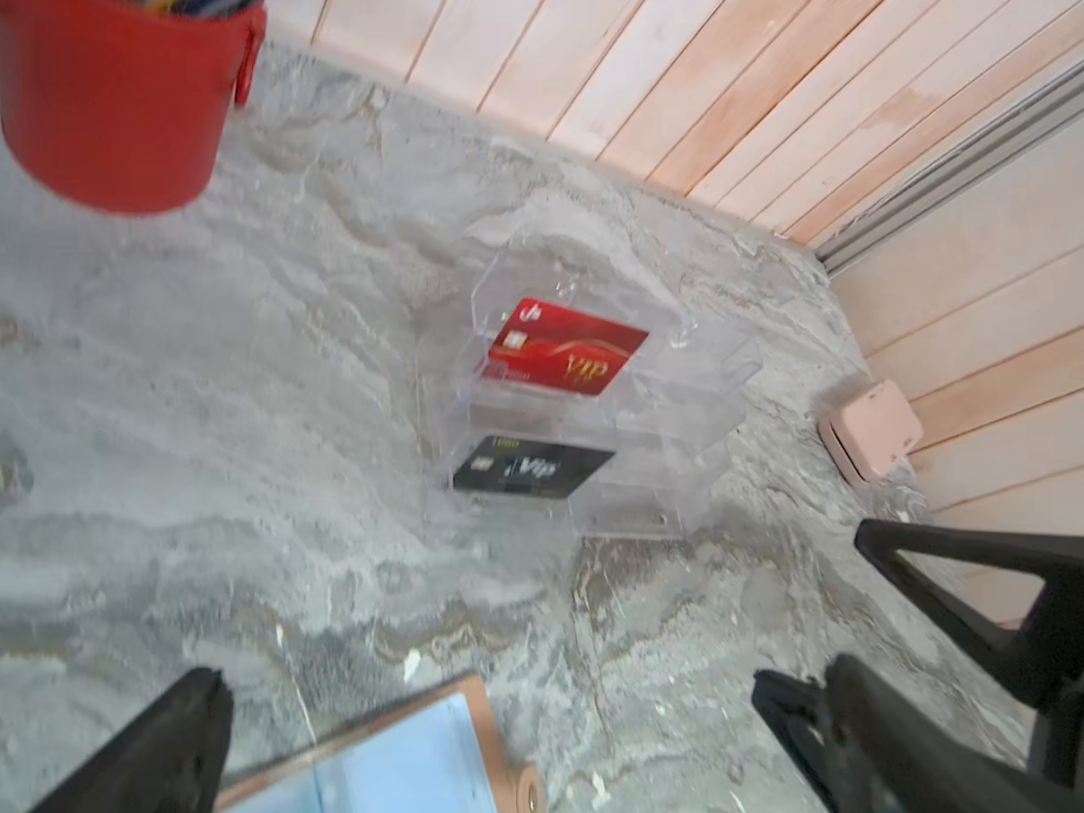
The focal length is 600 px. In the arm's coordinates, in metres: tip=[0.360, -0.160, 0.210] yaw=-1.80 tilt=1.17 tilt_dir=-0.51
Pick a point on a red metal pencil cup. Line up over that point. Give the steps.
Red metal pencil cup: pixel (121, 82)
Going straight down, the gripper lands at: (240, 752)
Error right in the image ≈ -0.114 m
Error up in the image ≈ 0.202 m
Image right, in the arm's axes = (cos(yaw), sin(yaw)) = (cos(-1.80), sin(-1.80)) = (-0.227, -0.974)
Image up, in the arm's axes = (-sin(yaw), cos(yaw)) = (0.974, -0.227)
Move = error right × image right + error up × image up = -0.114 × (-0.227, -0.974) + 0.202 × (0.974, -0.227) = (0.223, 0.065) m
Target = tip + move = (0.360, -0.160) + (0.223, 0.065) = (0.583, -0.095) m
Distance to move = √(0.223² + 0.065²) = 0.232 m
Lined up before the move (within 0.02 m)? 0.232 ≥ 0.02, so no
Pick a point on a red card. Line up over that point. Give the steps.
Red card: pixel (558, 347)
Going straight down, the gripper lands at: (240, 752)
Error right in the image ≈ 0.100 m
Error up in the image ≈ 0.167 m
Image right, in the arm's axes = (cos(yaw), sin(yaw)) = (cos(-1.80), sin(-1.80)) = (-0.227, -0.974)
Image up, in the arm's axes = (-sin(yaw), cos(yaw)) = (0.974, -0.227)
Move = error right × image right + error up × image up = 0.100 × (-0.227, -0.974) + 0.167 × (0.974, -0.227) = (0.140, -0.135) m
Target = tip + move = (0.360, -0.160) + (0.140, -0.135) = (0.500, -0.295) m
Distance to move = √(0.140² + (-0.135)²) = 0.194 m
Lined up before the move (within 0.02 m)? 0.194 ≥ 0.02, so no
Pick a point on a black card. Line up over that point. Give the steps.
Black card: pixel (516, 467)
Going straight down, the gripper lands at: (240, 752)
Error right in the image ≈ 0.104 m
Error up in the image ≈ 0.123 m
Image right, in the arm's axes = (cos(yaw), sin(yaw)) = (cos(-1.80), sin(-1.80)) = (-0.227, -0.974)
Image up, in the arm's axes = (-sin(yaw), cos(yaw)) = (0.974, -0.227)
Move = error right × image right + error up × image up = 0.104 × (-0.227, -0.974) + 0.123 × (0.974, -0.227) = (0.096, -0.129) m
Target = tip + move = (0.360, -0.160) + (0.096, -0.129) = (0.456, -0.289) m
Distance to move = √(0.096² + (-0.129)²) = 0.161 m
Lined up before the move (within 0.02 m)? 0.161 ≥ 0.02, so no
